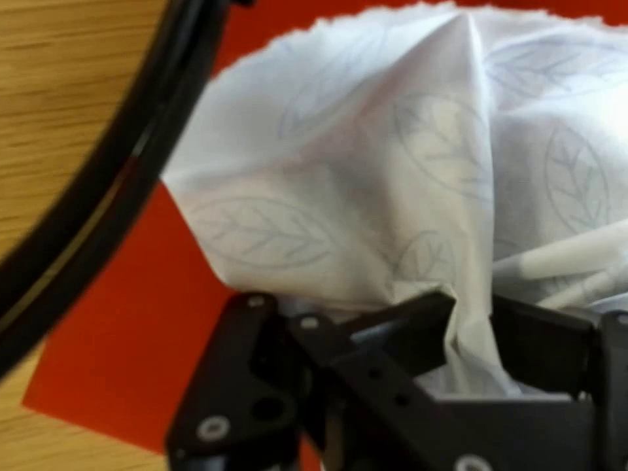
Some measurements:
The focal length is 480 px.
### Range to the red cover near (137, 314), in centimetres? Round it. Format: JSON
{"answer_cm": 14}

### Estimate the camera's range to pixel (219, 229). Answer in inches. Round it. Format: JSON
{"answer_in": 6}

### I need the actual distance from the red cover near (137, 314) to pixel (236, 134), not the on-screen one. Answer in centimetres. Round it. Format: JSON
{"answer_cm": 6}

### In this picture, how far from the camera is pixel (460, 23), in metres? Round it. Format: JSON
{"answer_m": 0.13}

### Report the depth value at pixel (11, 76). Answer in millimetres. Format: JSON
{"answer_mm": 176}

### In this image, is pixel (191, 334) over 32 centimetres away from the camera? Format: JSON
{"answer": false}

